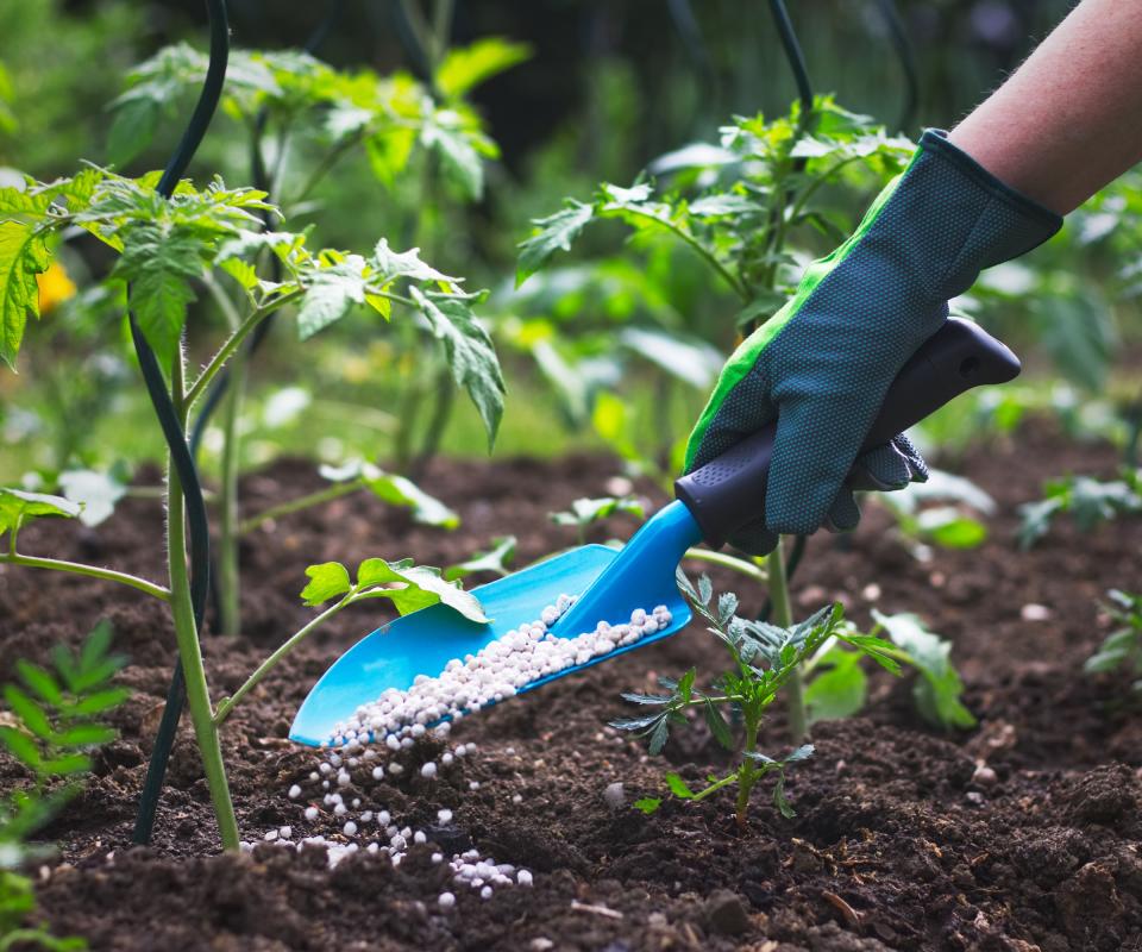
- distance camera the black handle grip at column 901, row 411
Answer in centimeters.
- 68.0 cm.
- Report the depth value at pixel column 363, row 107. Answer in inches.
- 33.2 in.
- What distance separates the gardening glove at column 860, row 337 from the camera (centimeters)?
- 65.7 cm.
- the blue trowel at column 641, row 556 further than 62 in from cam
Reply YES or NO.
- NO.
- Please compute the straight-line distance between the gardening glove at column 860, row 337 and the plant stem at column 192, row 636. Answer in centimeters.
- 26.4 cm.
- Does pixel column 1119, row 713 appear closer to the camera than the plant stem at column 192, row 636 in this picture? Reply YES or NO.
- NO.
